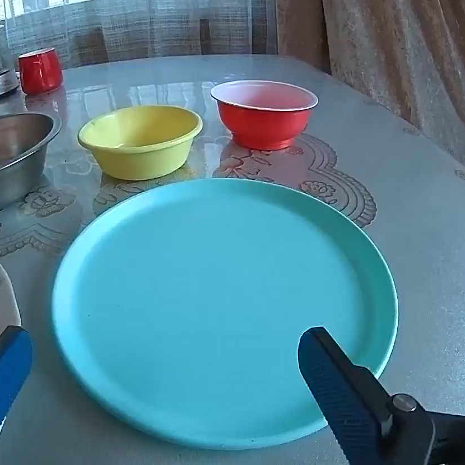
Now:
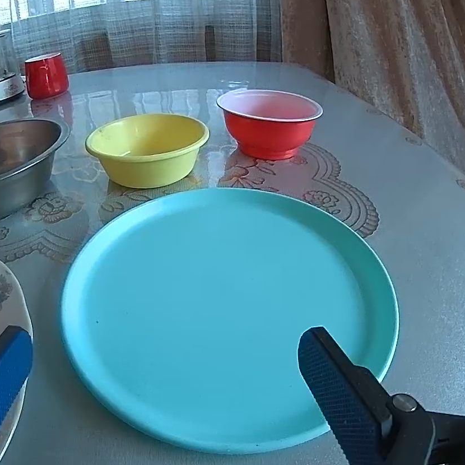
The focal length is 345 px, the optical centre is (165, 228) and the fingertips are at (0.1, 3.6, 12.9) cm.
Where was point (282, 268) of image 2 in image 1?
[278, 260]
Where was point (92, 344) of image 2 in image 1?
[83, 338]
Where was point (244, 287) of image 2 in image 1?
[239, 281]
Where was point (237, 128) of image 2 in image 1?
[231, 118]
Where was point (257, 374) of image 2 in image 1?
[253, 370]
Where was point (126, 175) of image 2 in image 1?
[119, 166]
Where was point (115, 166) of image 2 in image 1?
[108, 158]
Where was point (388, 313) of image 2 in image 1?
[388, 307]
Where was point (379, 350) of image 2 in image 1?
[378, 344]
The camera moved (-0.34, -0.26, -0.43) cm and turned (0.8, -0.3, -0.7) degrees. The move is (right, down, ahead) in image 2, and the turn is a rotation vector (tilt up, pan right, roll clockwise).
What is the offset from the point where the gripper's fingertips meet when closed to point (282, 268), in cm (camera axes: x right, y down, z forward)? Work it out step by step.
In image 1: (278, 260)
Lens distortion: small
With the camera's turn undone = (278, 260) rotated by (-0.8, 0.3, 0.7) degrees = (280, 266)
Shift in x = 280 - 282 = -2 px, too small to triangulate
Estimated depth ~ 21.7 cm
Right of the camera ~ 7.7 cm
Down from the camera ~ 2.6 cm
Offset = (right, down, depth) - fingertips = (7.7, 2.6, 21.7) - (0.1, 3.6, 12.9) = (7.6, -1.0, 8.8) cm
Between the fingers? no
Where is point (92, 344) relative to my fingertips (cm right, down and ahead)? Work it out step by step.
In image 1: (83, 338)
Lens distortion: small
With the camera's turn undone = (83, 338) rotated by (-0.8, 0.3, 0.7) degrees = (83, 342)
Shift in x = 83 - 92 = -9 px, too small to triangulate
Estimated depth ~ 17.6 cm
Right of the camera ~ -3.9 cm
Down from the camera ~ 6.3 cm
Offset = (right, down, depth) - fingertips = (-3.9, 6.3, 17.6) - (0.1, 3.6, 12.9) = (-4.0, 2.7, 4.7) cm
Between the fingers? no
